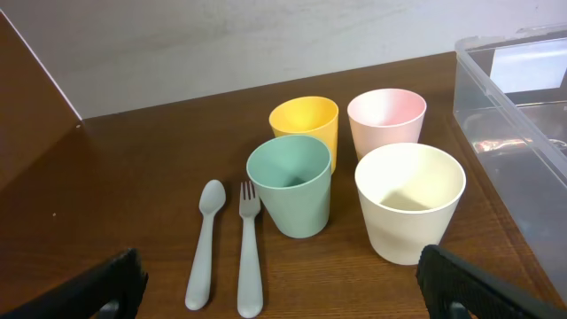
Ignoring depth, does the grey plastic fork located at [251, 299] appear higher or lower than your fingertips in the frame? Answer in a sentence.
In the frame, the grey plastic fork located at [251, 299] appears lower than the fingertips.
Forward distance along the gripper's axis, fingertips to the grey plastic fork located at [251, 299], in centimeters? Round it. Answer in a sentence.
Measured along the approach axis, the fingertips are short of the grey plastic fork located at [251, 299] by 10 centimeters.
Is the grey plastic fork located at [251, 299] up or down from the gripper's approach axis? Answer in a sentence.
To aim directly at the grey plastic fork located at [251, 299], the end effector must shift, in its own frame, down.
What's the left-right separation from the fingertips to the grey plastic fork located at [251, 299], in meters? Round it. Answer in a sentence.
The left-right offset of the grey plastic fork located at [251, 299] with respect to the end effector is 0.03 meters left.
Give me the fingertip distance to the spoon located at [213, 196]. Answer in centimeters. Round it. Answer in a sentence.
The spoon located at [213, 196] is located 28 centimeters from the end effector's fingertips.
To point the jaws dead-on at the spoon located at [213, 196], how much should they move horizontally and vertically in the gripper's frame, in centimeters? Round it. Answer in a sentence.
The in-plane displacement from the gripper axis to the spoon located at [213, 196] amounts to 9 centimeters left and 13 centimeters down.
